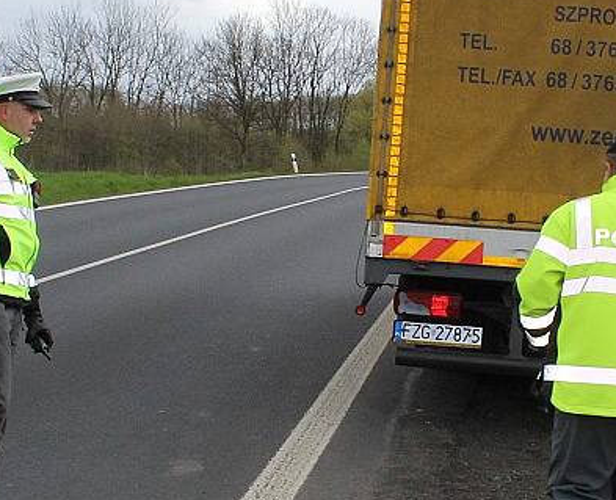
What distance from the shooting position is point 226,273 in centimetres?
1627

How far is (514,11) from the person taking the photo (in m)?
7.67

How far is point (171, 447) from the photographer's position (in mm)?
7380

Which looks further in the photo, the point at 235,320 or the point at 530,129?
the point at 235,320

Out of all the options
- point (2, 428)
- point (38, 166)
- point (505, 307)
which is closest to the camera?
point (2, 428)

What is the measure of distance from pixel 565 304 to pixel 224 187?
1332 inches

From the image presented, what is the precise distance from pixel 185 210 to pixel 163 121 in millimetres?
32588

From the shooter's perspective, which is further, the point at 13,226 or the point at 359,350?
the point at 359,350

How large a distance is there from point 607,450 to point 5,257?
254 centimetres

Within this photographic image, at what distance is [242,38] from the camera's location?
67169mm

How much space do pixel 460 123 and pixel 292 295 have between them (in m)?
6.84

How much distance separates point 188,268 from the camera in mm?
16589

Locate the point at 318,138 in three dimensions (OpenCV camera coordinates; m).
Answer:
(0.56, -5.70, 67.97)

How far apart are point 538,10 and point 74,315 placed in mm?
6133

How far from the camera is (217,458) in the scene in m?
7.13

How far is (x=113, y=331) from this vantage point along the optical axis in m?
11.5

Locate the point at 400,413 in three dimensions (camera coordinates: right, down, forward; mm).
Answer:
(596, 1048, 8572)

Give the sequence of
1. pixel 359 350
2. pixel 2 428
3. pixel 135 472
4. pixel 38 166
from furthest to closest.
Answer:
pixel 38 166 → pixel 359 350 → pixel 135 472 → pixel 2 428

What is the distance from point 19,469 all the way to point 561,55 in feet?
12.4

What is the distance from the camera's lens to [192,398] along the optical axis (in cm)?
876

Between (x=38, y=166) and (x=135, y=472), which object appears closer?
(x=135, y=472)

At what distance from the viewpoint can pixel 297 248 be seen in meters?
20.1

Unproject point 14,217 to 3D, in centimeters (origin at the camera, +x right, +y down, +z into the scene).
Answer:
(-120, -14, 556)
